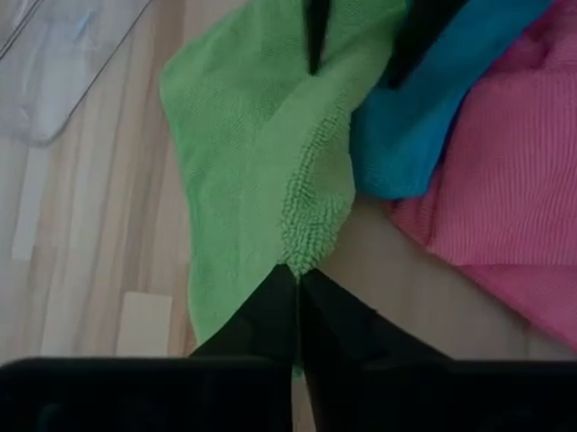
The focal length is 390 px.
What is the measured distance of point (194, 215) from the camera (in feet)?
0.921

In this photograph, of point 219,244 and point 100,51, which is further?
point 100,51

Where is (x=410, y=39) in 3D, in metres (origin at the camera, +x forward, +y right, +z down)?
(0.204, 0.062, -0.091)

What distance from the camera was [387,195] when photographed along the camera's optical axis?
0.748 feet

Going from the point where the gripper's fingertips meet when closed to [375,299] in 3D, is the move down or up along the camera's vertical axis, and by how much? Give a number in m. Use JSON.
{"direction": "down", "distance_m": 0.034}

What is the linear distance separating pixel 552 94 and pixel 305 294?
0.529ft

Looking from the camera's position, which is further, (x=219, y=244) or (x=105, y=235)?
(x=105, y=235)

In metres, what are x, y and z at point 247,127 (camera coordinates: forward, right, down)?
(0.257, -0.028, -0.058)

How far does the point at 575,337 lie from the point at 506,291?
0.037 meters

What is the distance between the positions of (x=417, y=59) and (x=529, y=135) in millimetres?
65

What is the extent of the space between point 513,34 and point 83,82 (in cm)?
33.1

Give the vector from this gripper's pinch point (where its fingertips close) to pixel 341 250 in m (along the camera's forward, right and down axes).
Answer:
(0.155, 0.032, 0.003)

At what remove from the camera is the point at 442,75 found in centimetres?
21.7

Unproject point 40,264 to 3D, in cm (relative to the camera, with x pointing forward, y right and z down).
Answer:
(31.4, -21.0, 4.1)

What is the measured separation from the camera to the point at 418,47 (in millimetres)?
199

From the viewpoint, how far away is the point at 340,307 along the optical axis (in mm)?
78

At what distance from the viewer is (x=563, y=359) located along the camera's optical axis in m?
0.228

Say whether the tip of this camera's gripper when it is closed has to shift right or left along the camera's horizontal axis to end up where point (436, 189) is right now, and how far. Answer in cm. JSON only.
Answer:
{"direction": "right", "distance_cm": 7.6}

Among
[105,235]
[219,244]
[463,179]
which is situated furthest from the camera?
[105,235]

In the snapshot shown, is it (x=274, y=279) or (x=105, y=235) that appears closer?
(x=274, y=279)

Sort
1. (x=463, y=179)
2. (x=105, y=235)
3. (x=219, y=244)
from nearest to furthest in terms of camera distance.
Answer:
(x=463, y=179), (x=219, y=244), (x=105, y=235)

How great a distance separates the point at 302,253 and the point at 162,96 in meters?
0.236

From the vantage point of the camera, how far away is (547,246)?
20.0cm

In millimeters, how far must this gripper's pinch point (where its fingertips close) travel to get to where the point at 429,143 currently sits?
133

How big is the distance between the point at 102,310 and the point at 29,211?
4.61 inches

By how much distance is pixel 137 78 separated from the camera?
1.077 feet

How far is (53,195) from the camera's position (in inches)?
12.76
